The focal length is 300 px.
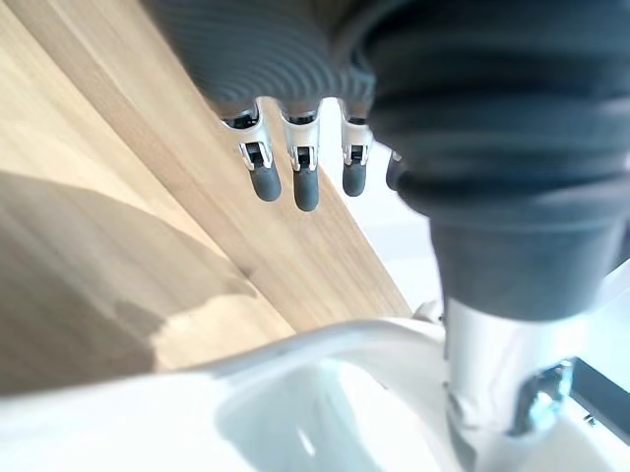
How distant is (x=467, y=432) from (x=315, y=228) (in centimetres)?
9.9

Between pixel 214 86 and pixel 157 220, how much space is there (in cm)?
6.4

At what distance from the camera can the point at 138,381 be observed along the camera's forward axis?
0.355 feet

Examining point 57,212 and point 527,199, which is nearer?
point 527,199

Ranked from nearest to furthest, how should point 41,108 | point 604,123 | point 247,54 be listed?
point 604,123
point 247,54
point 41,108

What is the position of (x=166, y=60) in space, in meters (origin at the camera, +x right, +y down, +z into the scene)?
(-0.057, -0.068, 0.109)

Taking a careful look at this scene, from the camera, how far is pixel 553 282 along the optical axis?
0.172ft

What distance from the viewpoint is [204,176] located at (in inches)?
4.87

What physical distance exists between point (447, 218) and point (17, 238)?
0.439 feet

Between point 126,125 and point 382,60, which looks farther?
point 126,125

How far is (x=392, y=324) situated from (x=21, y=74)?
16.7cm

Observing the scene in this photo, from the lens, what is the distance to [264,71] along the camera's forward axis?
6.9 cm

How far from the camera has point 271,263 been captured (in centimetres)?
14.4

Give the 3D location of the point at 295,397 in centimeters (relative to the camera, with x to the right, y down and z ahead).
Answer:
(-1.2, 7.0, 13.6)

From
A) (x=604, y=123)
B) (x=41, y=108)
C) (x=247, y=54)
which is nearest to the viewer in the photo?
(x=604, y=123)

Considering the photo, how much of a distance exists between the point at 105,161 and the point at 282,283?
87 mm

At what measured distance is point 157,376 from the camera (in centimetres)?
11.8

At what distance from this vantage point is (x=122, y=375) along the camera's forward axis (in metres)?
0.125

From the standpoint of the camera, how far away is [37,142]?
0.099 metres

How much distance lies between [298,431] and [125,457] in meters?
0.066

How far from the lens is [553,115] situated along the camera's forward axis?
4.1 centimetres

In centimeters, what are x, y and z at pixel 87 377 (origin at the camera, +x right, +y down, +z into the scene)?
(-9.5, 5.3, 12.0)

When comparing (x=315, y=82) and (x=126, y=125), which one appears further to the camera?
(x=126, y=125)
